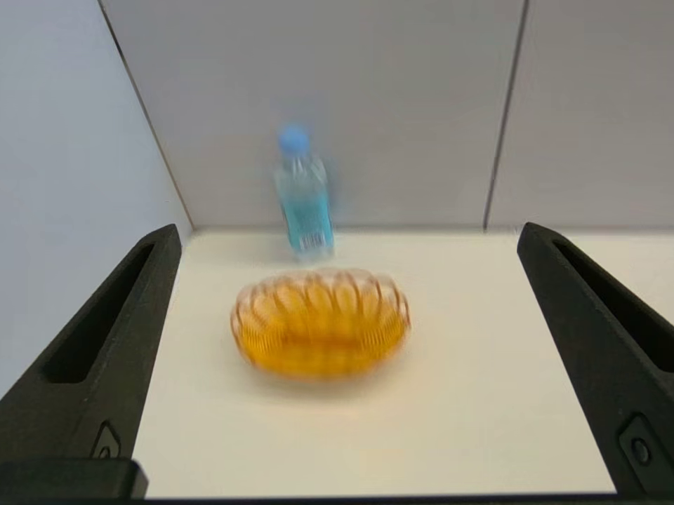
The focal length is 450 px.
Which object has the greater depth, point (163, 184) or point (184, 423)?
Point (163, 184), I'd say.
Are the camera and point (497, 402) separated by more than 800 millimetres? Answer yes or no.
no
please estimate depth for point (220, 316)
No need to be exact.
Close to 539 millimetres.
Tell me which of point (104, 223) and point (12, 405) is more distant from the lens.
Point (104, 223), it's more distant.
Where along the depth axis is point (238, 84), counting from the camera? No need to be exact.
I'd say 488 millimetres.
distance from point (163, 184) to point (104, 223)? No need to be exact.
That's roughly 119 millimetres.
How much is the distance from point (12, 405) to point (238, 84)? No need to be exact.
roughly 473 millimetres
